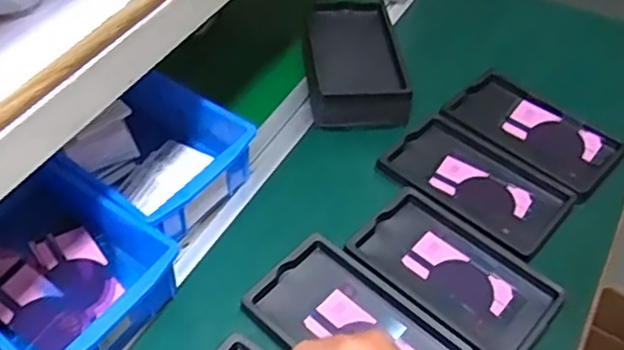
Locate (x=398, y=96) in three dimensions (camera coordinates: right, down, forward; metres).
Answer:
(0.083, -0.075, 0.630)

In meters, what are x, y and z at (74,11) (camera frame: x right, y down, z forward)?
(-0.148, -0.102, 0.396)

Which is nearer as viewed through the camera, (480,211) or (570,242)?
(480,211)

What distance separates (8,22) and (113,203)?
0.553 feet

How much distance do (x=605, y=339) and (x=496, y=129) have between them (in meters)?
0.590

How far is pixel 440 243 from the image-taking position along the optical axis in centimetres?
57.1

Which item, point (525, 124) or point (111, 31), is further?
point (525, 124)

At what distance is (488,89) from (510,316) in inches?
10.27

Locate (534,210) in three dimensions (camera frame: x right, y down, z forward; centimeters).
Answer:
(20.2, 3.2, 60.0)

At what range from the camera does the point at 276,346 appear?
0.501m

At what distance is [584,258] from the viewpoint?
2.751 feet

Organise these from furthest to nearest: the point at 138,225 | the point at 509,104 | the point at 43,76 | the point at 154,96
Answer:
the point at 509,104, the point at 154,96, the point at 138,225, the point at 43,76

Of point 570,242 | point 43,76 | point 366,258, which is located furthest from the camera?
point 570,242

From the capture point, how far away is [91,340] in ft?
1.456

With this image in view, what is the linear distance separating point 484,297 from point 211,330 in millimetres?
224

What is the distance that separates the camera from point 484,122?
2.169ft

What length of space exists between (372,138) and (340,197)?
70mm

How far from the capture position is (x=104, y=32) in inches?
15.33

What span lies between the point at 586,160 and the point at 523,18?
1.058 feet

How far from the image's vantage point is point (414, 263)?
55.8cm

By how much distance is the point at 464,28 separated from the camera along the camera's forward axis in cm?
89.5

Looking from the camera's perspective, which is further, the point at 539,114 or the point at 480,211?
the point at 539,114

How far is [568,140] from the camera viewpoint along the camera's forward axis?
0.650 metres
